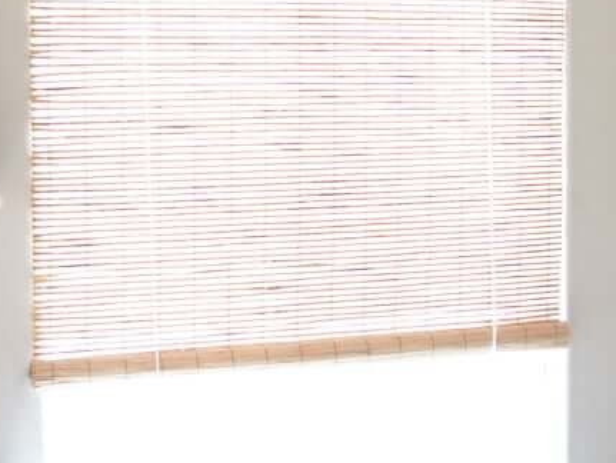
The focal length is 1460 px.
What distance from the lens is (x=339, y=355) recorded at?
3170 mm

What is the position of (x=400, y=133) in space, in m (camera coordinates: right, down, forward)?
(0.20, -0.21, 3.19)

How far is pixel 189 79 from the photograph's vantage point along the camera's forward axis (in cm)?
305

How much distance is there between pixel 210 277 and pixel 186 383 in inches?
9.2

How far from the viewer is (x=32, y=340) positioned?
9.77 ft

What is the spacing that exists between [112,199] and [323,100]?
1.64 ft

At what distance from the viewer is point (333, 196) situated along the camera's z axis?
315 cm

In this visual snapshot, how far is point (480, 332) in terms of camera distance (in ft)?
10.7

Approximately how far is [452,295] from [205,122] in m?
0.68

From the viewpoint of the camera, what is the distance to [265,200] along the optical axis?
3110 millimetres

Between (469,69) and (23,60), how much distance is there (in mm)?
967

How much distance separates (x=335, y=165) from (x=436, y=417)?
2.09 feet

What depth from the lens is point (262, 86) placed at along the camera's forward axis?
3096mm

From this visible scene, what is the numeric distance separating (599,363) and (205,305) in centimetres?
95

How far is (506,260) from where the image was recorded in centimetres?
329

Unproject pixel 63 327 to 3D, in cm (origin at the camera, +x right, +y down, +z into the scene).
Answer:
(-50, 20, 299)

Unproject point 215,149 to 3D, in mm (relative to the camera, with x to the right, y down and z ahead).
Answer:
(-194, -172, 3073)

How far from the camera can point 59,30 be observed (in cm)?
295
